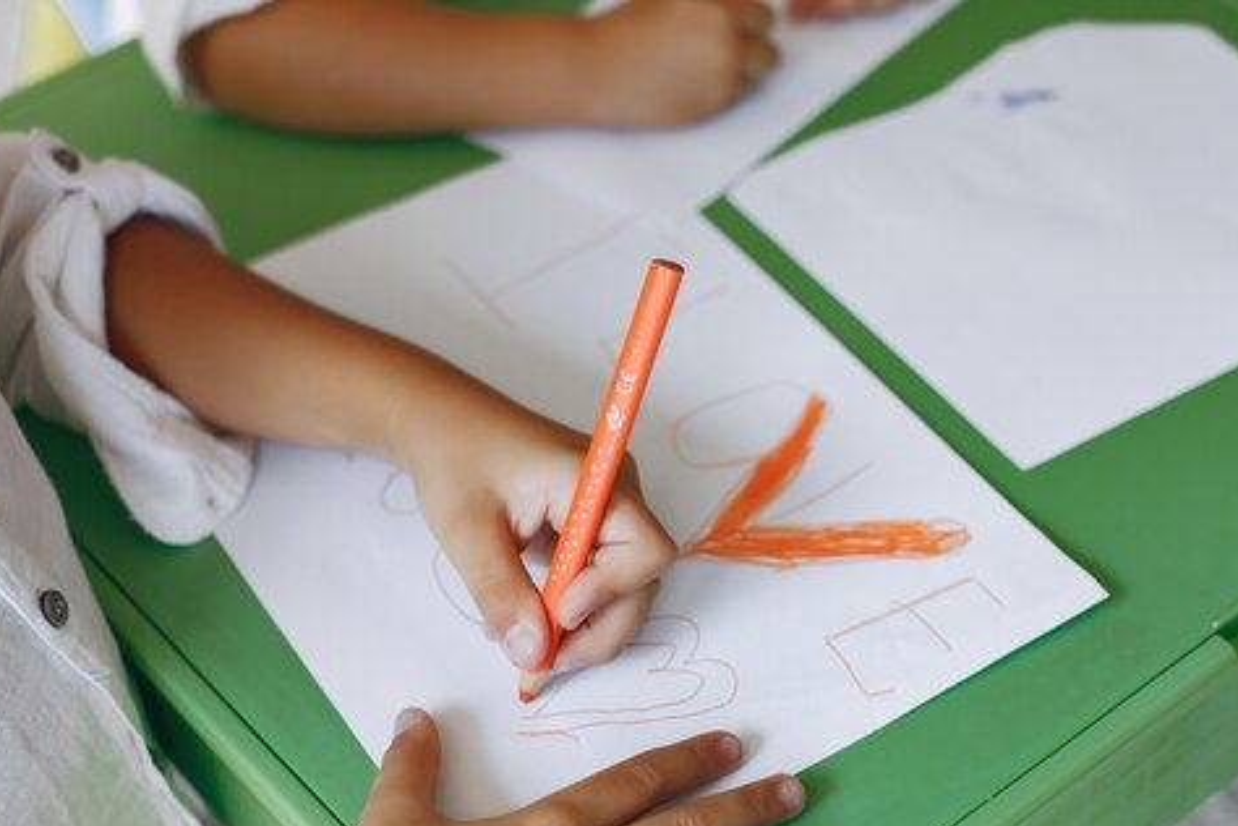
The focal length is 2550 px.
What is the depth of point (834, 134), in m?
0.95
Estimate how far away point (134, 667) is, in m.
0.81
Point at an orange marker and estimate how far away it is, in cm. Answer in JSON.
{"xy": [607, 450], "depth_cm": 73.7}
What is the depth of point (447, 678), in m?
0.78
